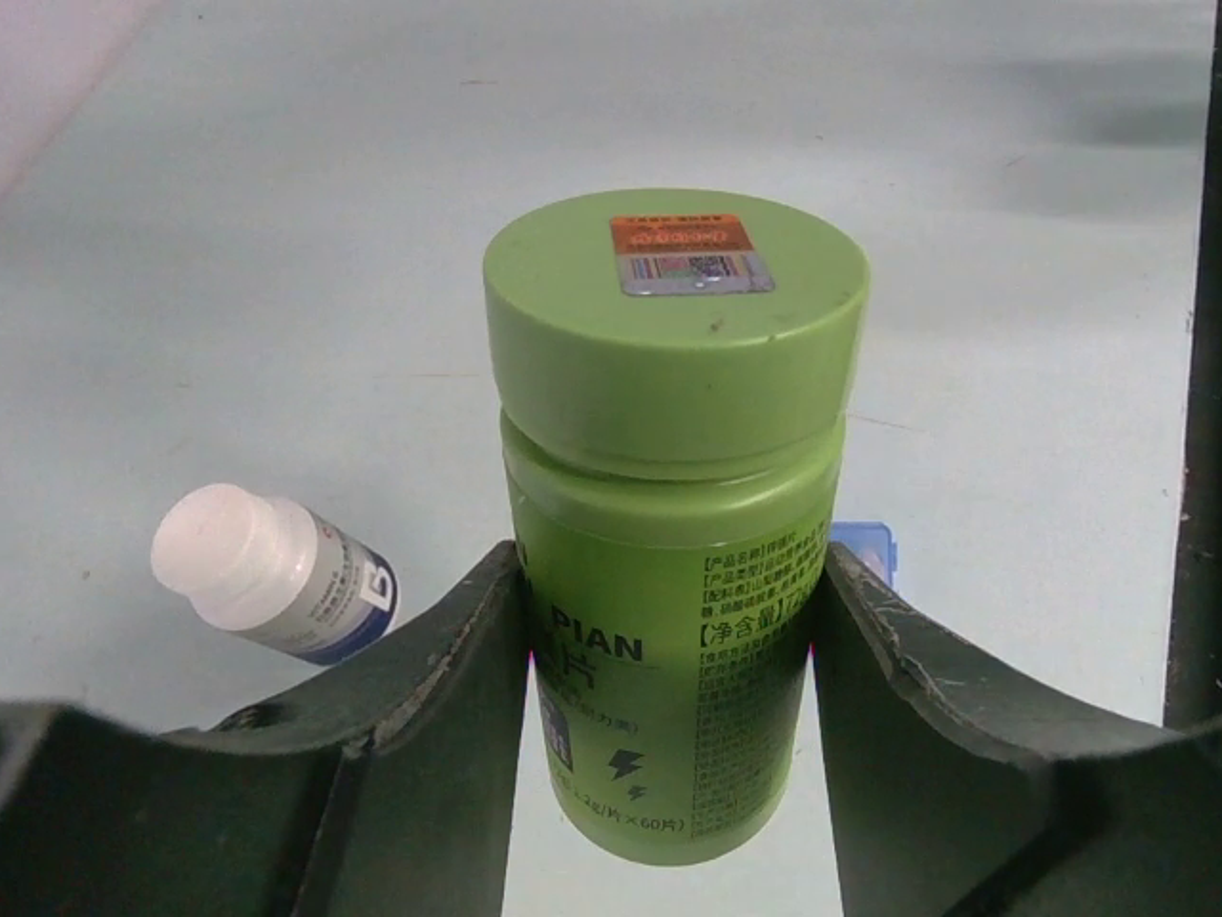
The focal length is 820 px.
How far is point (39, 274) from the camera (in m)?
0.493
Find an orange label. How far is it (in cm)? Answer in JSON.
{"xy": [642, 234], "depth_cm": 11.0}
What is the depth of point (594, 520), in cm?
10.3
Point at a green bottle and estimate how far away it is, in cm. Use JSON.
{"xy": [676, 297], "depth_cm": 9.7}
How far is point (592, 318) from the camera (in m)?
0.092
